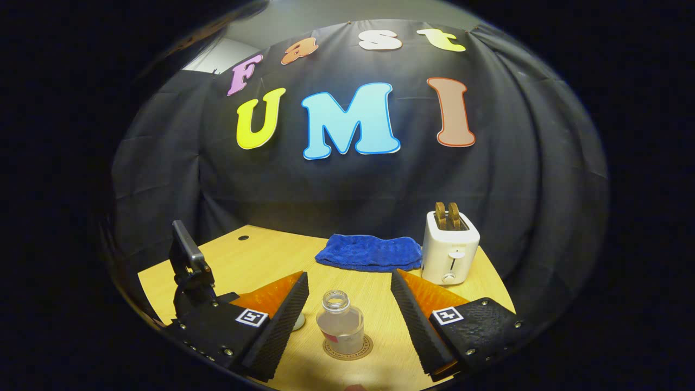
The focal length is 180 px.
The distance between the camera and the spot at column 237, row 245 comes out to 0.615 metres.
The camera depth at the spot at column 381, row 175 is 0.544 metres.
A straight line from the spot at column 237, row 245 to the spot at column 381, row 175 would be 0.675 metres long.
